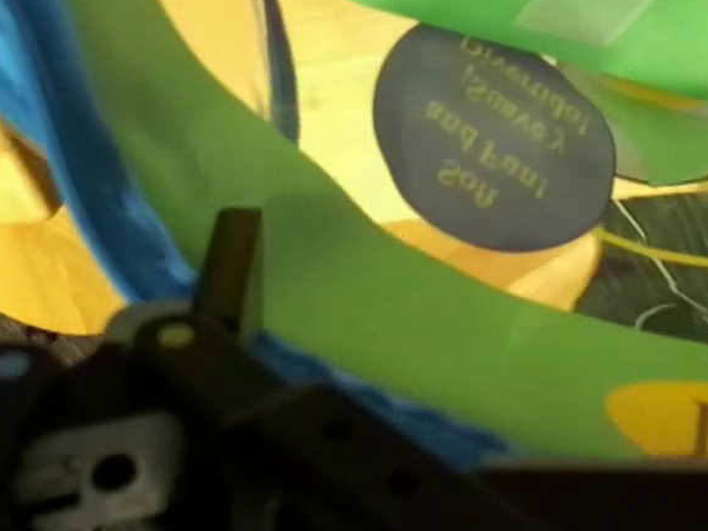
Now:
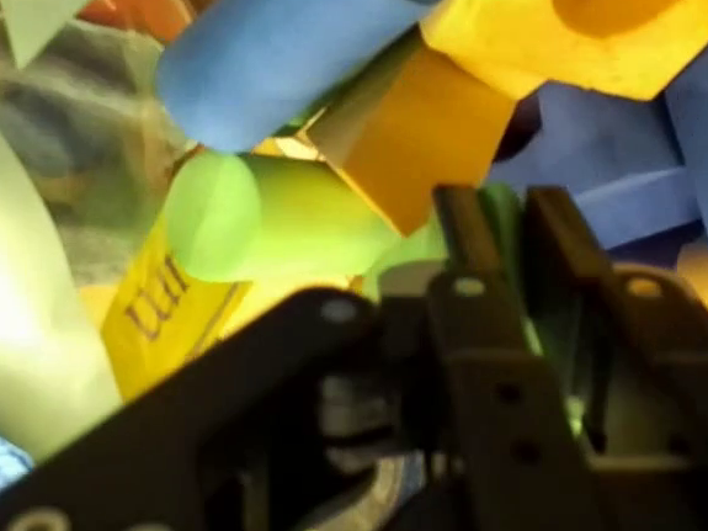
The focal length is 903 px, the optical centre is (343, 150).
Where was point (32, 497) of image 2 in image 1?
on the gripper
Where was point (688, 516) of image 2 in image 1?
on the gripper
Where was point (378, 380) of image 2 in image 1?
on the gripper
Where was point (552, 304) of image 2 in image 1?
on the gripper
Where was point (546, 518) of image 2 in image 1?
on the gripper
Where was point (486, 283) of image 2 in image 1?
on the gripper
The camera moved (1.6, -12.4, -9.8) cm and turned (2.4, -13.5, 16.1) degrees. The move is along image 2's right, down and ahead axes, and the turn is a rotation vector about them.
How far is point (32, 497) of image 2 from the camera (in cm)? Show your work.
Match in image 1: it moves with the camera, so can't triangulate
Estimated depth ≈ 8.6 cm
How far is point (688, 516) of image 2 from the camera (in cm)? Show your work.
Match in image 1: it moves with the camera, so can't triangulate
Estimated depth ≈ 8.8 cm
